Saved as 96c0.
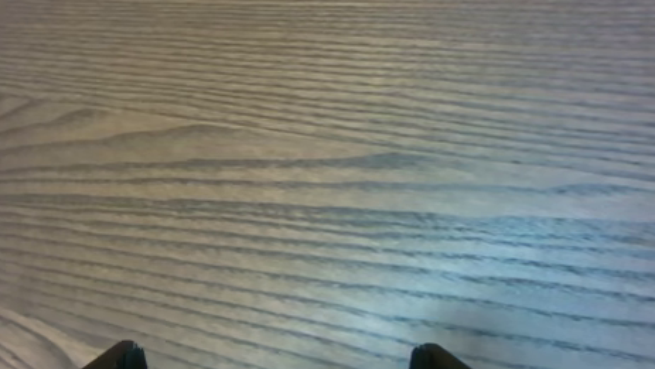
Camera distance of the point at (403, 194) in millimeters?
193
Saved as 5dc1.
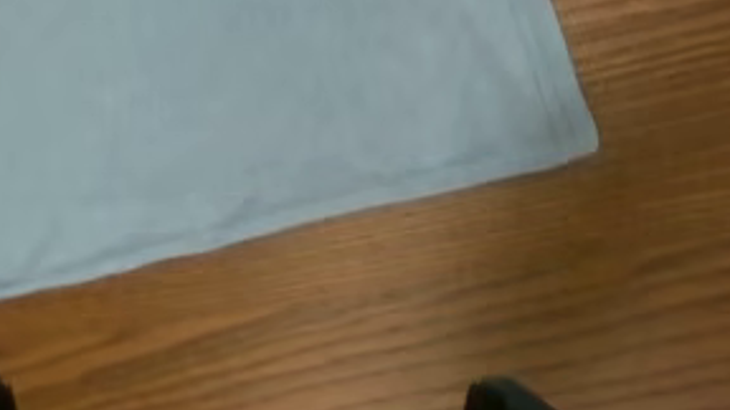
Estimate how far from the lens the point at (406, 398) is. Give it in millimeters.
372
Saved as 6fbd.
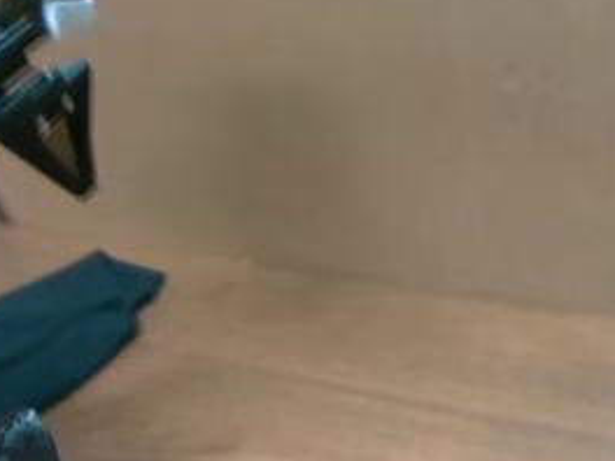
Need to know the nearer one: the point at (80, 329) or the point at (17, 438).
point at (17, 438)
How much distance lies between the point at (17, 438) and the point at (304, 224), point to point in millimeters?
700
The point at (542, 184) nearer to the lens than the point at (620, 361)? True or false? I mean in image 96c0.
False
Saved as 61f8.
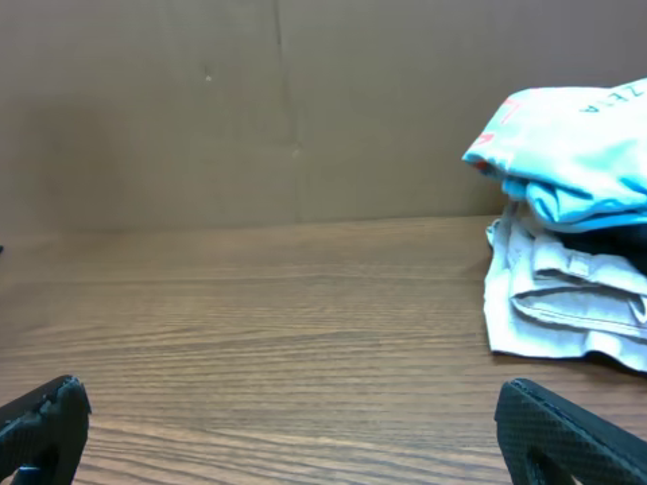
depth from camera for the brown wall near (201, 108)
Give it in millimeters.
574
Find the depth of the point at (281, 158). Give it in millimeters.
600
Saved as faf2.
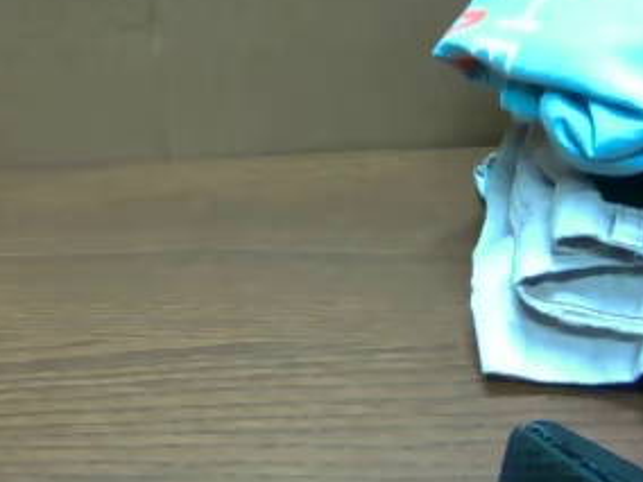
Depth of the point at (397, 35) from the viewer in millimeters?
581
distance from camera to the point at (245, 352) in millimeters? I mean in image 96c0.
186
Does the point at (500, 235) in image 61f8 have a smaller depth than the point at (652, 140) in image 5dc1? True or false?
False
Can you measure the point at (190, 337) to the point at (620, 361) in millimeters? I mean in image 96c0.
159
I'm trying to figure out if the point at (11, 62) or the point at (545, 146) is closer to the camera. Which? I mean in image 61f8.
point at (545, 146)
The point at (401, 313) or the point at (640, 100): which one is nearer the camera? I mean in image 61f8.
point at (640, 100)
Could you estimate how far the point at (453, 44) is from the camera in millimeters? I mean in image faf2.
415
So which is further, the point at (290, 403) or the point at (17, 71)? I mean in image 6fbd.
point at (290, 403)
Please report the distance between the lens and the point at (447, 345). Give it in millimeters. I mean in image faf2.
412
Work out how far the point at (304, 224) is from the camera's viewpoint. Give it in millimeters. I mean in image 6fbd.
792
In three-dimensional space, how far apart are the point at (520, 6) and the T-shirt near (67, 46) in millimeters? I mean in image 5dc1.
202
